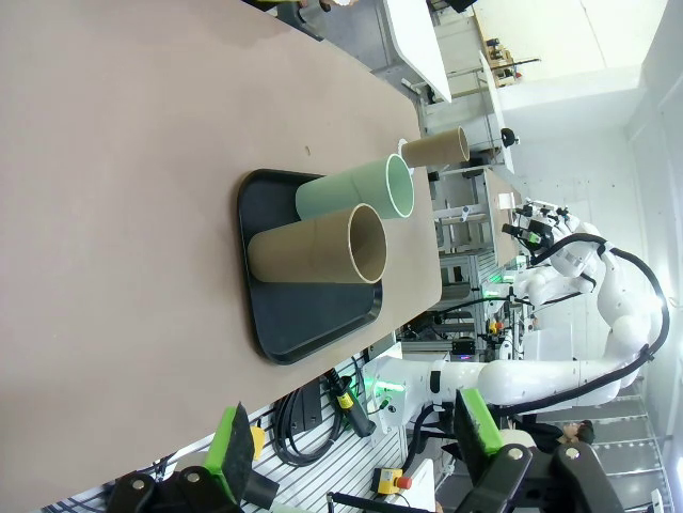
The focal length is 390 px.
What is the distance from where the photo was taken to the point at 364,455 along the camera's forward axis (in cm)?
94.2

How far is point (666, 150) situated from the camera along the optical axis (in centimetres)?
251.0

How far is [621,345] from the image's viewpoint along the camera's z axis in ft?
2.261

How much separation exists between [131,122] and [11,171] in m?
0.144

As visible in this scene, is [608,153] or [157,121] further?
[608,153]

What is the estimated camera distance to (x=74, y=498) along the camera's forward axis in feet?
1.030

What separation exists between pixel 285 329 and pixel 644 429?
196.52 inches

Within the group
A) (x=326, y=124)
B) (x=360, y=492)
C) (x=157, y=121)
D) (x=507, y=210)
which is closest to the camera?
(x=157, y=121)

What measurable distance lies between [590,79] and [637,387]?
4247 millimetres

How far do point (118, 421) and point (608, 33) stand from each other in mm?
5798

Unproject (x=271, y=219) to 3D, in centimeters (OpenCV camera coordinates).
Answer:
(-9.5, -5.4, 52.4)

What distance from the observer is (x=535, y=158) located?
4.859m

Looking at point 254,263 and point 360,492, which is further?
point 360,492

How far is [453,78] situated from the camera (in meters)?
3.666

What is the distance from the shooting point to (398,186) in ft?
1.800

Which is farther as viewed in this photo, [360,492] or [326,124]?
[360,492]

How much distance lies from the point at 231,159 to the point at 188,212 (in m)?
0.100

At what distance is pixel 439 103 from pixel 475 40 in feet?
2.742

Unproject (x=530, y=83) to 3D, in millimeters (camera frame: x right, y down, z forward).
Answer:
(1919, -1761, 3299)

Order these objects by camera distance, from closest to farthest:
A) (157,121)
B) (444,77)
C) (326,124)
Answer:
(157,121)
(326,124)
(444,77)

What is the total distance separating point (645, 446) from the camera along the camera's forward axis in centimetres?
296.1

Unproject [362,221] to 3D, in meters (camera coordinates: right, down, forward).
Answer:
(0.025, -0.043, 0.447)

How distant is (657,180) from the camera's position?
2.963m
